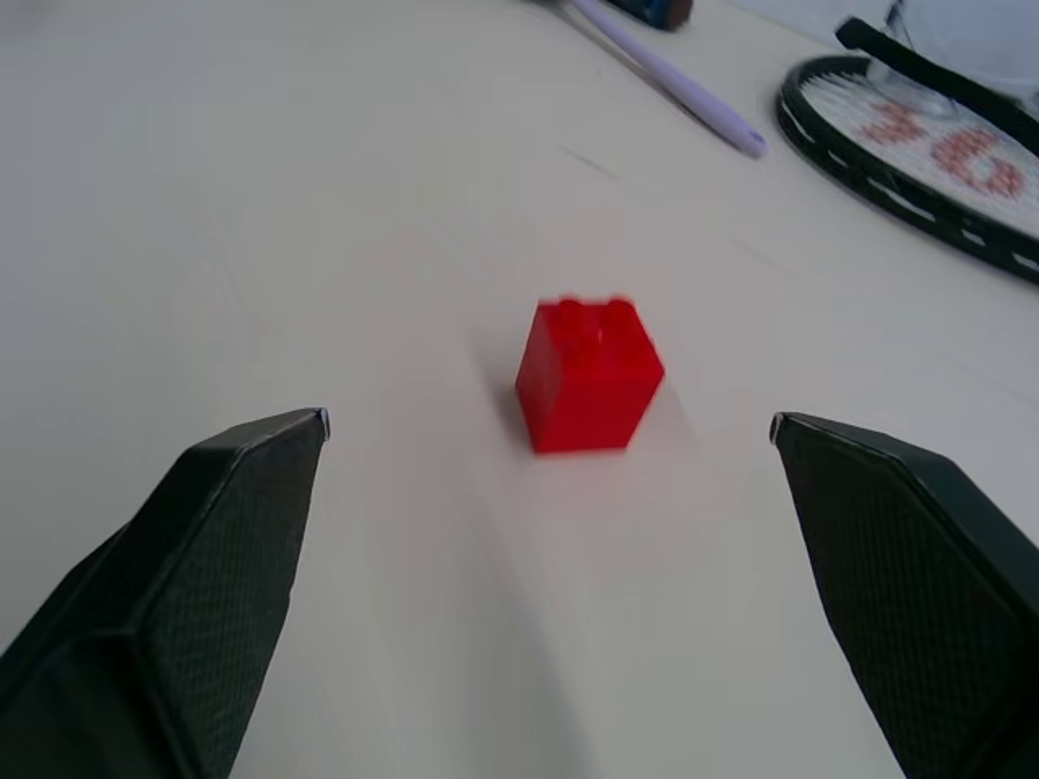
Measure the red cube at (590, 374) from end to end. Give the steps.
Physical size ≈ 4.5 cm
Edges: (590, 302), (590, 448)
Size in the image = 448 - 302 = 146 px
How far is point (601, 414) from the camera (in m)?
0.19
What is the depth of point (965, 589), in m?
0.06
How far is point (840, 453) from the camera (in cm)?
8.2
